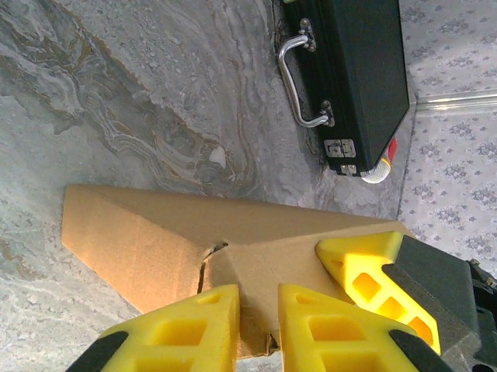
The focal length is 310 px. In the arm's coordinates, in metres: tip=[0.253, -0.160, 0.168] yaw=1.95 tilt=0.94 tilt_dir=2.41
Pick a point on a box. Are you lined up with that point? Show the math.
Box: pixel (163, 247)
Going straight down, the gripper lands at: (188, 275)
Error right in the picture ~ -0.004 m
Error up in the picture ~ 0.010 m
Picture right, in the arm's axes = (cos(yaw), sin(yaw)) = (cos(1.95), sin(1.95)) = (-0.370, 0.929)
Picture up, in the arm's axes = (-sin(yaw), cos(yaw)) = (-0.929, -0.370)
Move = error right * picture right + error up * picture up = -0.004 * (-0.370, 0.929) + 0.010 * (-0.929, -0.370) = (-0.008, -0.007) m
Goal = tip + move = (0.253, -0.160) + (-0.008, -0.007) = (0.245, -0.167) m
Distance to move = sqrt((-0.008)**2 + (-0.007)**2) = 0.011 m
Lined up (within 0.02 m)? 0.011 < 0.02, so yes
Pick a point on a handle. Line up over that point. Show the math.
Handle: pixel (299, 40)
Going straight down, the gripper lands at: (188, 275)
Error right in the picture ~ 0.220 m
Error up in the picture ~ 0.173 m
Picture right, in the arm's axes = (cos(yaw), sin(yaw)) = (cos(1.95), sin(1.95)) = (-0.370, 0.929)
Picture up, in the arm's axes = (-sin(yaw), cos(yaw)) = (-0.929, -0.370)
Move = error right * picture right + error up * picture up = 0.220 * (-0.370, 0.929) + 0.173 * (-0.929, -0.370) = (-0.242, 0.140) m
Goal = tip + move = (0.253, -0.160) + (-0.242, 0.140) = (0.011, -0.020) m
Distance to move = sqrt((-0.242)**2 + 0.140**2) = 0.280 m
Lined up before the move (within 0.02 m)? 0.280 >= 0.02, so no
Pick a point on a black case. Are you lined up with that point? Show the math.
Black case: pixel (354, 71)
Going straight down, the gripper lands at: (188, 275)
Error right in the picture ~ 0.277 m
Error up in the picture ~ 0.146 m
Picture right, in the arm's axes = (cos(yaw), sin(yaw)) = (cos(1.95), sin(1.95)) = (-0.370, 0.929)
Picture up, in the arm's axes = (-sin(yaw), cos(yaw)) = (-0.929, -0.370)
Move = error right * picture right + error up * picture up = 0.277 * (-0.370, 0.929) + 0.146 * (-0.929, -0.370) = (-0.238, 0.203) m
Goal = tip + move = (0.253, -0.160) + (-0.238, 0.203) = (0.015, 0.043) m
Distance to move = sqrt((-0.238)**2 + 0.203**2) = 0.313 m
Lined up (within 0.02 m)? 0.313 >= 0.02, so no
